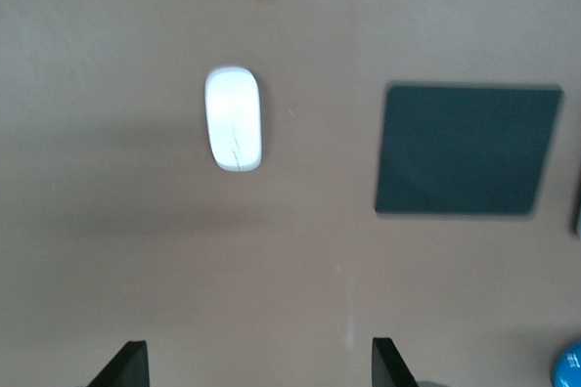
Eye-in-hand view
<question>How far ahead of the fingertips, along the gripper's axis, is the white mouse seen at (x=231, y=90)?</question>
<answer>27.2 centimeters more.</answer>
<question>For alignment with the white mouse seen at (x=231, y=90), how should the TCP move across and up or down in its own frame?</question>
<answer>You'd move 5.1 centimeters to the left and 16.4 centimeters up.</answer>
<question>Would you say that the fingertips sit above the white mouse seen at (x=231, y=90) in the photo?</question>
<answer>No.</answer>
